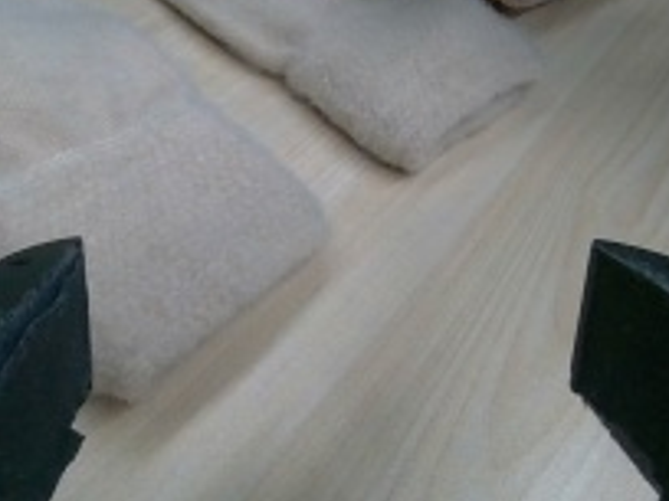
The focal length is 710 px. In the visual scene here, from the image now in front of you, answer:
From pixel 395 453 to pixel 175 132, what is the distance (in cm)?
9.2

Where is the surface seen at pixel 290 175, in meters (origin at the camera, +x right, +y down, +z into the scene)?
(-0.012, -0.019, 0.180)

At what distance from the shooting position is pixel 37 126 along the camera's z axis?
0.525ft

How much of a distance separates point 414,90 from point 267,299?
81 millimetres

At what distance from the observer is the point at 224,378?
15.7 cm

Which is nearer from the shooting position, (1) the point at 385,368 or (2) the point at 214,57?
(1) the point at 385,368

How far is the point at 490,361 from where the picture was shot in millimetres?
177

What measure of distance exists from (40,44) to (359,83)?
0.291ft

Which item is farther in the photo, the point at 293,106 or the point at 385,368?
the point at 293,106

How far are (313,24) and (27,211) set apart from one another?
0.114 meters

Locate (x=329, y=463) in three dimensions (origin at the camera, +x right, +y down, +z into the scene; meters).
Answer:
(-0.001, 0.045, 0.151)

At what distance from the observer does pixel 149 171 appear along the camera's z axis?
0.164 meters

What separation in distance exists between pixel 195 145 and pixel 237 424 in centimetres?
6.8

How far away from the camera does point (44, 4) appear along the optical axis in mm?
202

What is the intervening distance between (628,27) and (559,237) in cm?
12.9

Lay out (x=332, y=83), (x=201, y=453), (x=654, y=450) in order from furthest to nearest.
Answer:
1. (x=332, y=83)
2. (x=201, y=453)
3. (x=654, y=450)

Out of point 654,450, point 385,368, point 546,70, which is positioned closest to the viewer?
point 654,450

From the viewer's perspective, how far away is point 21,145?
0.514 ft

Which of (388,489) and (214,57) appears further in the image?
(214,57)

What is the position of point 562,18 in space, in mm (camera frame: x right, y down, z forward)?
(88, -91, 283)

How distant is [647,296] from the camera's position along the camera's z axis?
0.294ft

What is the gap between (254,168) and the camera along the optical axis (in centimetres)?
17.6

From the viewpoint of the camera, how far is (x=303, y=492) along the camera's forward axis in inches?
5.76
